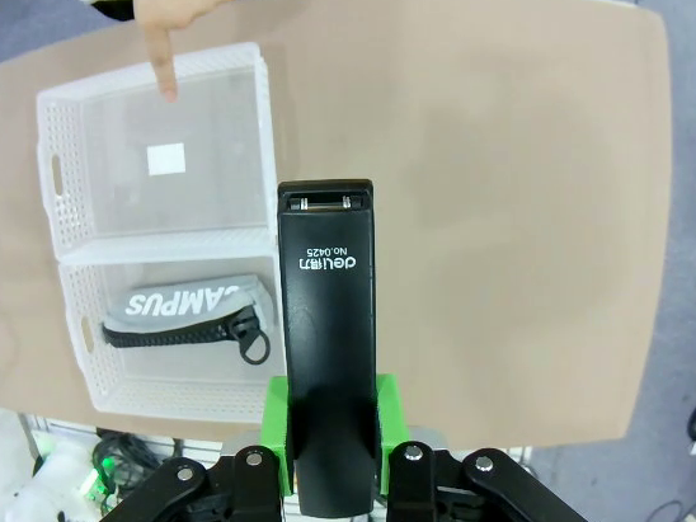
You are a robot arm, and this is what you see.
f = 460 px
Prompt: How far away does the black stapler at (x=327, y=356) sit from the point where this was shot? (in mm) Roughly is fine. Number only.
Response: 123

Prompt: Checking: how far is the surface at (x=459, y=400) from the surface at (x=180, y=40)? (in mm) Roughly is fine. Number only.
Response: 576

Prompt: Tell me the distance from the viewpoint to the surface at (x=108, y=363). (in mm) Roughly is fine. Number only.
Response: 578

Prompt: Is the surface at (x=226, y=485) less than 200 millimeters from the camera? (Y/N)
Response: Y

Prompt: The surface at (x=459, y=400) closer than 1000 millimeters to the lens? (Y/N)
Response: Y

